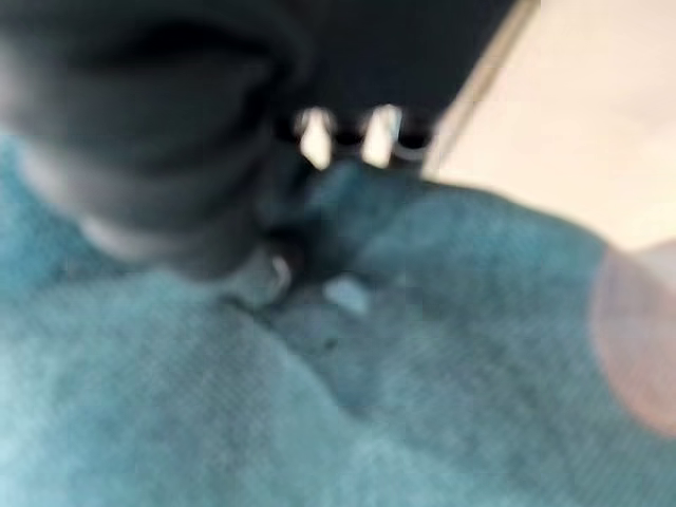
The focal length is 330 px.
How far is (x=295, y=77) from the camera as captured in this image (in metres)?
0.056

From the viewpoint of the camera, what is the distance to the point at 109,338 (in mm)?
86

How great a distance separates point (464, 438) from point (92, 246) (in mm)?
111

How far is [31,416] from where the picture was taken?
0.257 feet

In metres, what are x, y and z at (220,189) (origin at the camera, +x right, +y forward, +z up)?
(-0.019, 0.062, 0.015)

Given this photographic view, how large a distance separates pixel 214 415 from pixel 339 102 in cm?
7.6

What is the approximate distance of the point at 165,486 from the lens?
0.246 feet

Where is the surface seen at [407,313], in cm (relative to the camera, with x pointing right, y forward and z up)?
(2.4, 9.5, -1.2)

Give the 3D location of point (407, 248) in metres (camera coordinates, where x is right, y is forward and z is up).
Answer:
(0.026, 0.102, 0.006)

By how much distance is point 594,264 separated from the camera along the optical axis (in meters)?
0.103

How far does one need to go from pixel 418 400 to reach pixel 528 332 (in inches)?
1.48

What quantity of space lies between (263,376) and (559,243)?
0.314 ft

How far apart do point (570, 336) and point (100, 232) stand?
0.121 meters

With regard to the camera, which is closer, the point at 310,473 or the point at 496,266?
the point at 310,473

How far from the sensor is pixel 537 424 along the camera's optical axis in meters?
0.087

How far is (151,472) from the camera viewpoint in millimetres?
76

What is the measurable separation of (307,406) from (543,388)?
63 mm

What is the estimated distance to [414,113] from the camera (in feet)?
0.239

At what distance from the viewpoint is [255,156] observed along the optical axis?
62 mm
